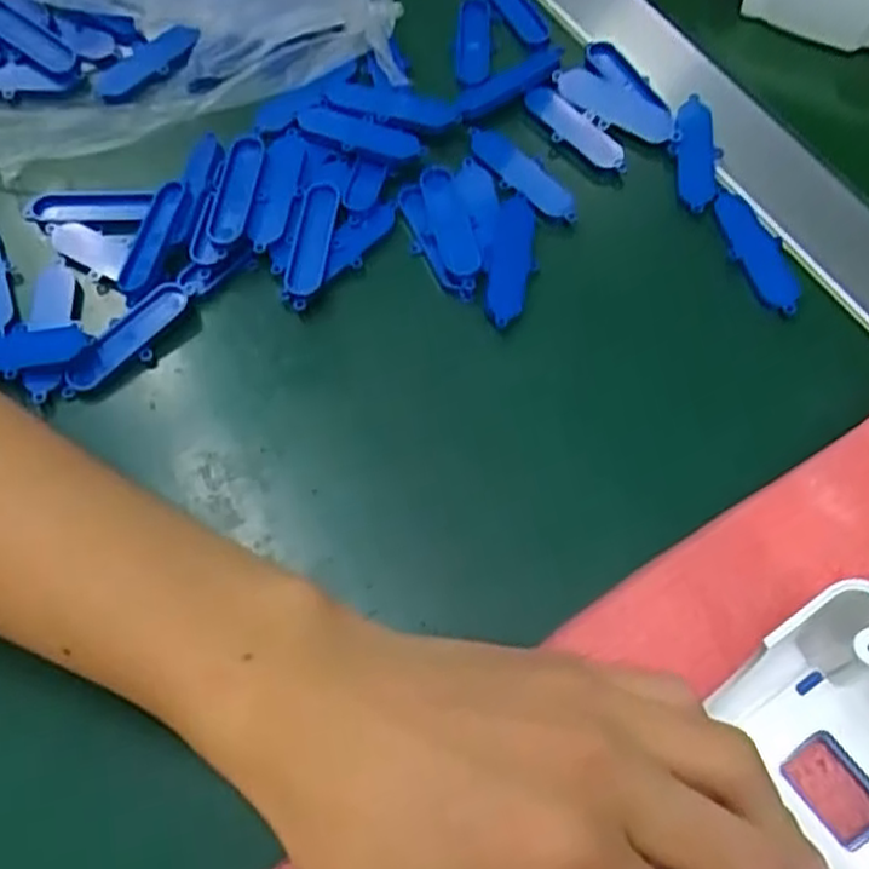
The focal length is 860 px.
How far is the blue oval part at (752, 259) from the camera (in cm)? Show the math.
Endpoints: (717, 194), (795, 311)
True size ≈ 5.3 cm
Size in the image = √((795 - 717)² + (311 - 194)²) = 141 px
Depth = focal length · true size / size in the image = 860 · 5.3 / 141 = 32.3 cm
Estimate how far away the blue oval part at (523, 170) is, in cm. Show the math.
Endpoints: (470, 134), (575, 216)
True size ≈ 5.3 cm
Size in the image = √((575 - 470)² + (216 - 134)²) = 133 px
Depth = focal length · true size / size in the image = 860 · 5.3 / 133 = 34.3 cm
